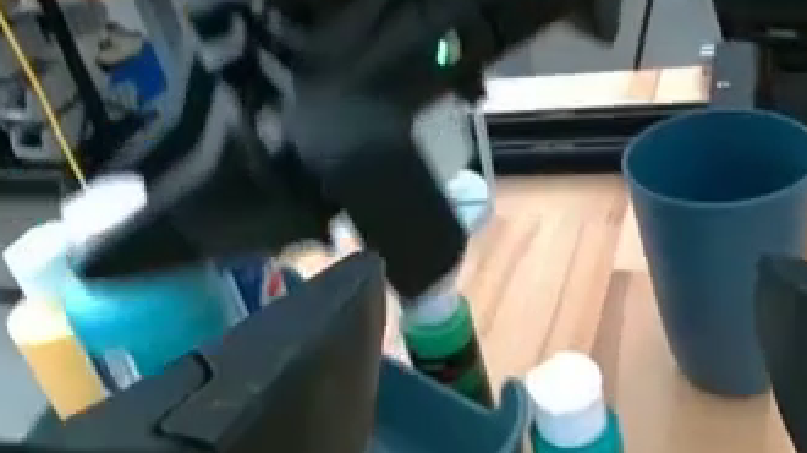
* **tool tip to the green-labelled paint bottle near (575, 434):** 19.1 centimeters
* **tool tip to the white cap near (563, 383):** 18.6 centimeters
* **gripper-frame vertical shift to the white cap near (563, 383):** down 11.8 centimeters
